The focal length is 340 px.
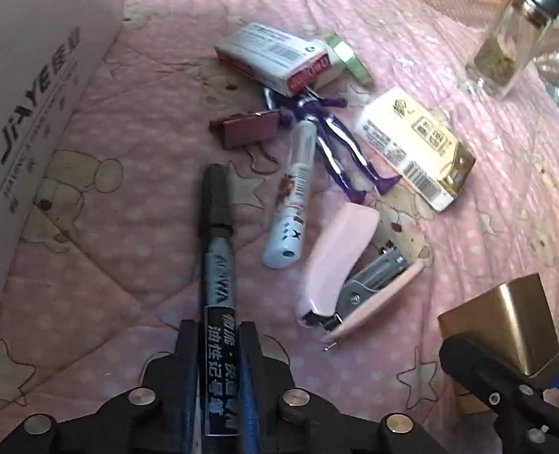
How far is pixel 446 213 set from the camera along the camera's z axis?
20.0cm

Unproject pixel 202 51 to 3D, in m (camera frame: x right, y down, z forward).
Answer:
(-0.050, -0.126, 0.216)

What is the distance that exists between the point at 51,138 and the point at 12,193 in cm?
4.4

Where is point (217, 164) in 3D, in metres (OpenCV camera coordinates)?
(-0.028, -0.029, 0.154)

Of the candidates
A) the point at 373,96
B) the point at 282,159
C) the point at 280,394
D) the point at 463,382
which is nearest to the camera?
the point at 280,394

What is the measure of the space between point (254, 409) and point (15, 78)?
0.137m

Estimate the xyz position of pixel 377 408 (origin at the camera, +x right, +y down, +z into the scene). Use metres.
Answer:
(0.045, 0.075, 0.126)

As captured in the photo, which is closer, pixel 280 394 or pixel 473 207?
pixel 280 394

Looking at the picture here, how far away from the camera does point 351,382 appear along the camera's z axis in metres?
0.129

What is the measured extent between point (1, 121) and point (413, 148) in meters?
0.201

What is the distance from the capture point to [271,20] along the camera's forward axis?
27.0 centimetres

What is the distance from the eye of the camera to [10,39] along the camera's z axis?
78 mm

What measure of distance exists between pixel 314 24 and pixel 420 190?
20.2cm

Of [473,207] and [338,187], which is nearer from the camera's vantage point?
[338,187]

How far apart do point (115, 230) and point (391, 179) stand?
149mm

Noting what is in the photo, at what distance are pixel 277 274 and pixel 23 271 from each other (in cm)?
10.9

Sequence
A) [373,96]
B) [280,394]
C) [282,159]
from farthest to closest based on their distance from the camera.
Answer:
[373,96]
[282,159]
[280,394]

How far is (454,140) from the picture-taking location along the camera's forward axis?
0.202m

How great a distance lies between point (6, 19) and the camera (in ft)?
0.233

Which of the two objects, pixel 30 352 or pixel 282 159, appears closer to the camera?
pixel 30 352

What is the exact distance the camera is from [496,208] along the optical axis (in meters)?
0.226

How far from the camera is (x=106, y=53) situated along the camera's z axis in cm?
19.2

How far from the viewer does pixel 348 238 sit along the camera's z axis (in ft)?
0.455
